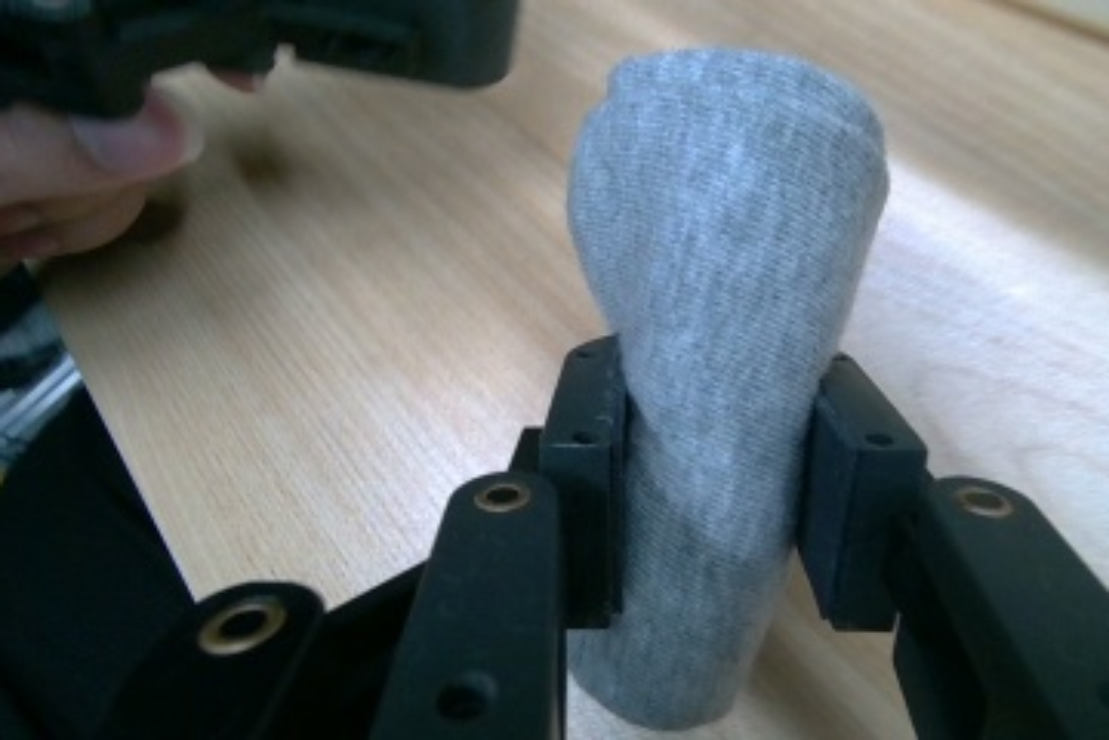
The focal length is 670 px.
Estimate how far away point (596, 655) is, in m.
0.092
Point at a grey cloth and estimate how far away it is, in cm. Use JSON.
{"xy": [728, 180], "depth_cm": 7.9}
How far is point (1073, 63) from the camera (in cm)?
13.7
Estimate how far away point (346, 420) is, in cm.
15.2
